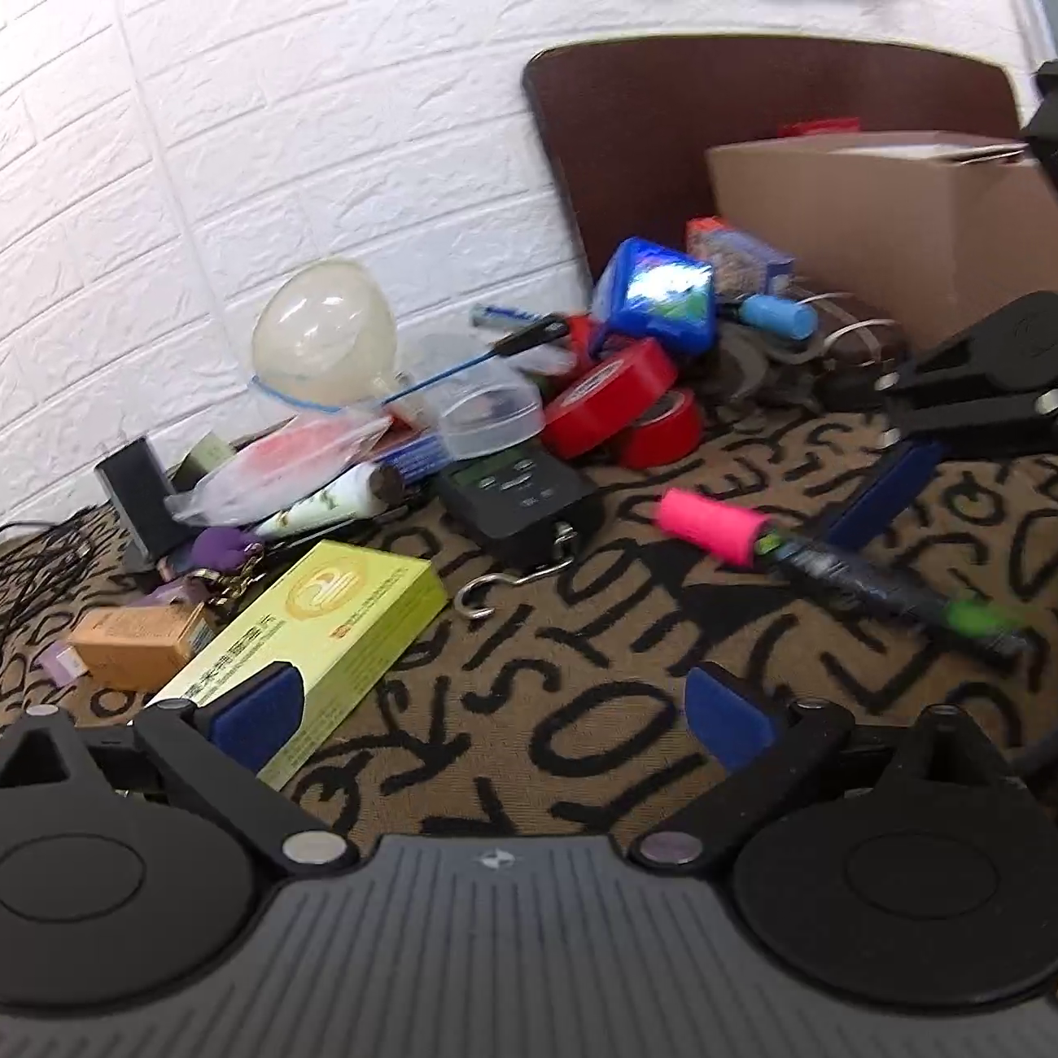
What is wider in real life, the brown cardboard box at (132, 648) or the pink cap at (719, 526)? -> The brown cardboard box.
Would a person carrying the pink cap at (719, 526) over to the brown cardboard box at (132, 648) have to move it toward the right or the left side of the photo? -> Left.
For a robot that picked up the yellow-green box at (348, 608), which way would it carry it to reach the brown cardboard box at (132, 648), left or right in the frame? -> Left.
